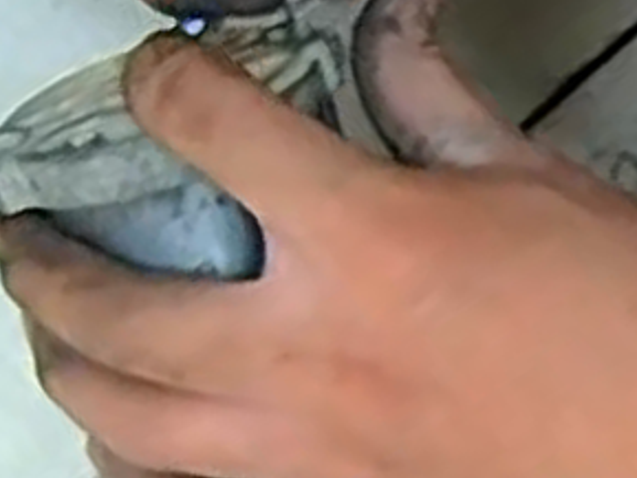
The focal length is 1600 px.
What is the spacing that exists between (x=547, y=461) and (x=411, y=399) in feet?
0.09

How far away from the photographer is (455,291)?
0.28 m

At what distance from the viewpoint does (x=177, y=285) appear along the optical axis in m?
0.30

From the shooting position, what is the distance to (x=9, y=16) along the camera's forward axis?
0.51 m

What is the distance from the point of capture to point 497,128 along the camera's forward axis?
325 mm

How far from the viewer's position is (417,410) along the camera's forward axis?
294 millimetres

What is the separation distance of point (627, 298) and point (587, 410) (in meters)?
0.02

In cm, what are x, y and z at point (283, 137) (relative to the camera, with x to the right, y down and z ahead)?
(-0.6, -1.8, 28.7)

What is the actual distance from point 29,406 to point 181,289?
0.17 meters

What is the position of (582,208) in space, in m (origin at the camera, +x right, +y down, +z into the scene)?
(0.049, -0.006, 0.303)

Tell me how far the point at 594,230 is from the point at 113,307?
9.1 centimetres

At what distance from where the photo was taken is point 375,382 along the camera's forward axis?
29.2cm

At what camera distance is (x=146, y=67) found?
11.90 inches

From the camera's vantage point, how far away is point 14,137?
329 millimetres

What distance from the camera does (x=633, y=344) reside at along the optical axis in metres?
0.29

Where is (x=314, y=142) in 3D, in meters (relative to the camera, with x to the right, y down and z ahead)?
(-0.001, -0.017, 0.288)

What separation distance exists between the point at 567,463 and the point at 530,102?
0.783 ft

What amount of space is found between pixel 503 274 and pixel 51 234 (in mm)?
91
